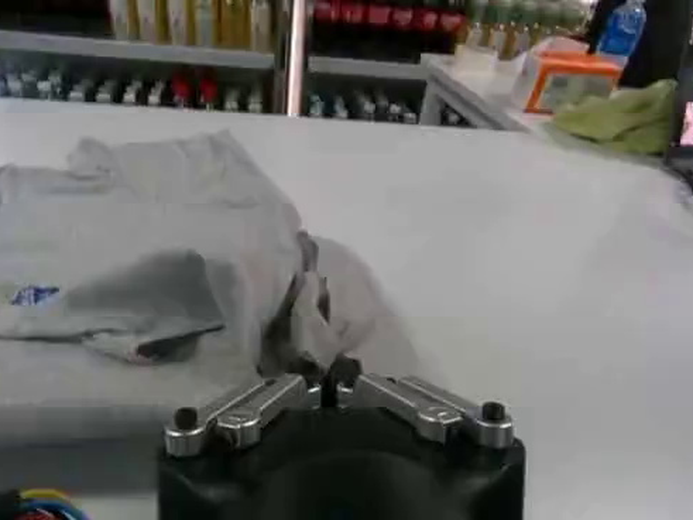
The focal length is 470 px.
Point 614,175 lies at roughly 643 millimetres from the camera.
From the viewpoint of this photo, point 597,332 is 353 millimetres away.
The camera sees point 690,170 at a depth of 667 millimetres.
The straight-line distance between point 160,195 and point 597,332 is 377 millimetres.
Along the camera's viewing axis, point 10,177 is 400 millimetres out.
